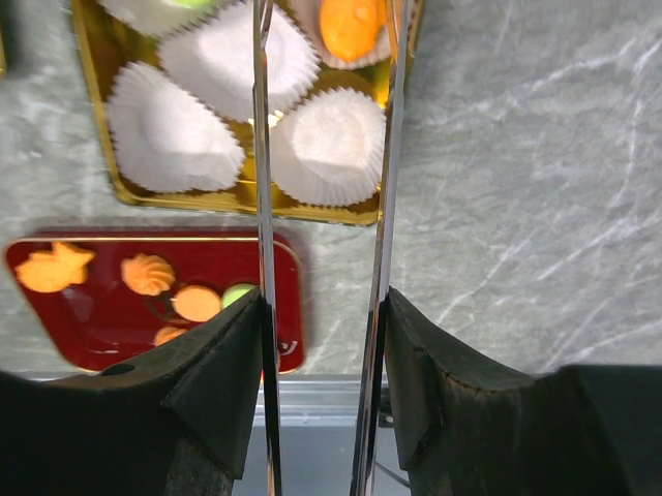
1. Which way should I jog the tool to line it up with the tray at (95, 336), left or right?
left
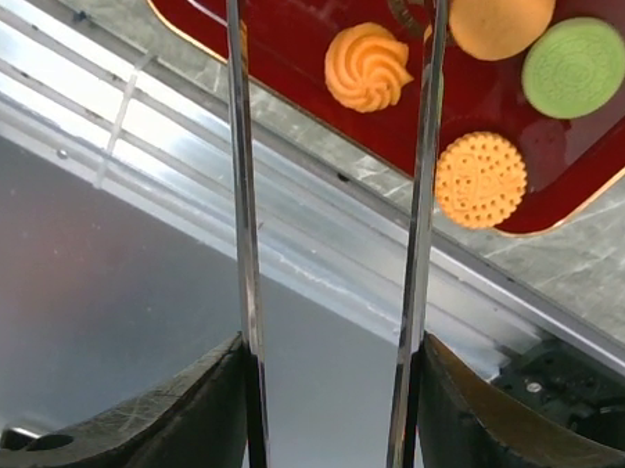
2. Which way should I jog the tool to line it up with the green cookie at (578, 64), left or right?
right
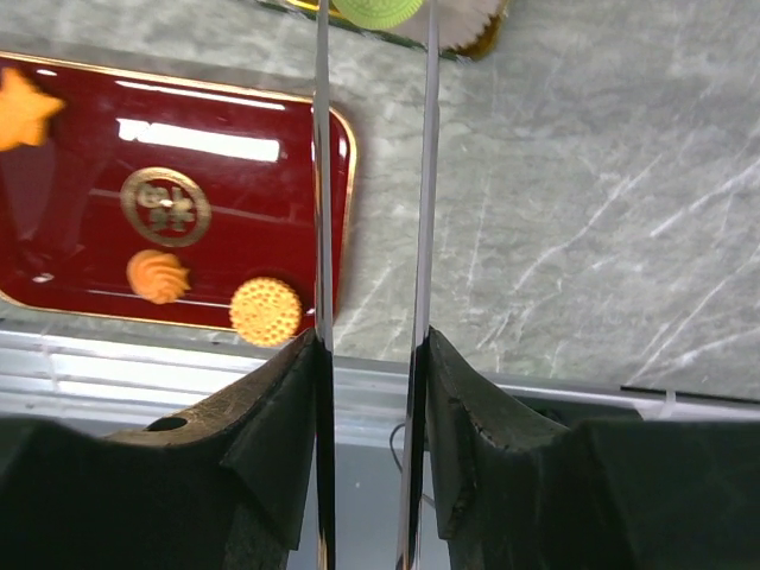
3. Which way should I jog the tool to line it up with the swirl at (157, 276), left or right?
left
